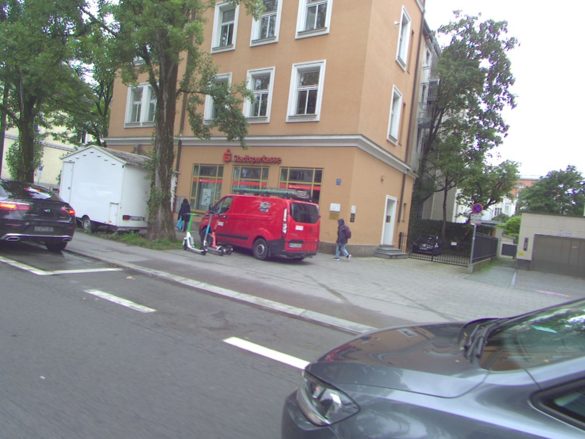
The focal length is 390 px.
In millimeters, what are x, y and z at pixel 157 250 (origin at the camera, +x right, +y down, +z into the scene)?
(-4042, 908, 11345)

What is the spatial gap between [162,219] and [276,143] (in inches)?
285

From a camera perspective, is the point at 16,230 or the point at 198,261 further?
the point at 198,261

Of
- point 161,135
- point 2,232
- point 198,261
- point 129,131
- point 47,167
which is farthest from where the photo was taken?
point 47,167

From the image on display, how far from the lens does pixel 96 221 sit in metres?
13.9

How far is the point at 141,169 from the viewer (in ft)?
44.5

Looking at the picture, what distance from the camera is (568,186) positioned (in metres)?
72.2

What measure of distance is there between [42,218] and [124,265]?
6.85 ft

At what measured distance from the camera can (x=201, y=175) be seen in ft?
67.5

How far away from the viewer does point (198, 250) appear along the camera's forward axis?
11.7 m

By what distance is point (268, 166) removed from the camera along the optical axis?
1841 centimetres

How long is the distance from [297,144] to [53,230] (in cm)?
1112

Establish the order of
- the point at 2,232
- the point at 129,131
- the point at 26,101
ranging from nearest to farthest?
the point at 2,232, the point at 26,101, the point at 129,131

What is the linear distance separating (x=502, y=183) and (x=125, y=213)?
29.7 m

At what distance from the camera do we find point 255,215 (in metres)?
12.3

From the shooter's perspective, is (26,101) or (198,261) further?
(26,101)

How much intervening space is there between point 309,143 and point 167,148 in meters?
6.63

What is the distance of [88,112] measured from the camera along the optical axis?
1047 inches

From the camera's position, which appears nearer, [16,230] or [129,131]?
[16,230]

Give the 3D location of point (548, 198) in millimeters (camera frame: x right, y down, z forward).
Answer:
(47954, -3681, 74308)

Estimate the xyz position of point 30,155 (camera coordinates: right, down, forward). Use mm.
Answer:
(-12720, -2959, 18253)

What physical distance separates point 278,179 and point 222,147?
395 cm

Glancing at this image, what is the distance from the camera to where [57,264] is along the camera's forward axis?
7.95m
